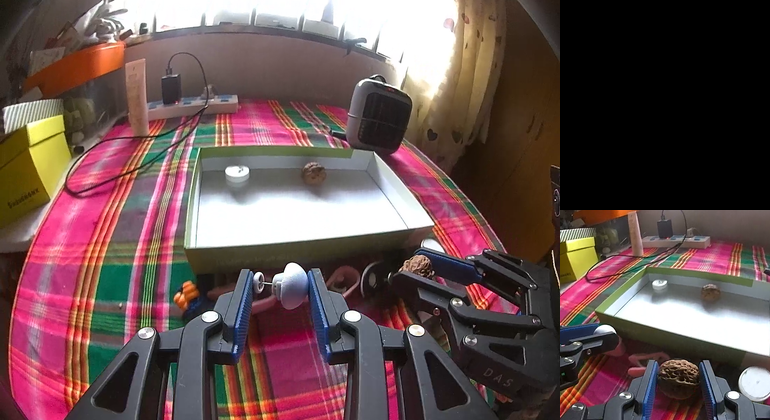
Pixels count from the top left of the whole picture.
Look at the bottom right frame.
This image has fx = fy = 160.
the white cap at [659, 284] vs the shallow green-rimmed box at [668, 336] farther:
The white cap.
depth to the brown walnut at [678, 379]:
10cm.
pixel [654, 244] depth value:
53cm.
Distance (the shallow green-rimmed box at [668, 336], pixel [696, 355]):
4cm.
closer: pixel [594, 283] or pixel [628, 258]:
Pixel [594, 283].
